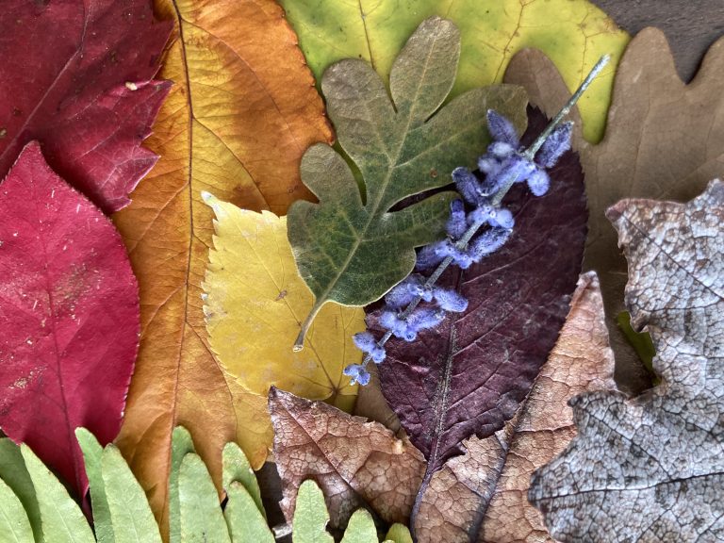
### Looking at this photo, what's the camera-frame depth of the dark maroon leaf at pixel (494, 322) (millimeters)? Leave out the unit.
181

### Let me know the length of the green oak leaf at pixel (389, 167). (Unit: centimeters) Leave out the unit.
7.3

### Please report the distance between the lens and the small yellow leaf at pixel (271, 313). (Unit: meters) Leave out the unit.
0.190

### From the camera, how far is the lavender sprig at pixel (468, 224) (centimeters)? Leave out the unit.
17.8

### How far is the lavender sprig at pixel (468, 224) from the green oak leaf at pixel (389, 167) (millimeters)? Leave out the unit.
21

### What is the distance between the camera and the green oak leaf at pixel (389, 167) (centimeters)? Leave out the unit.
18.5

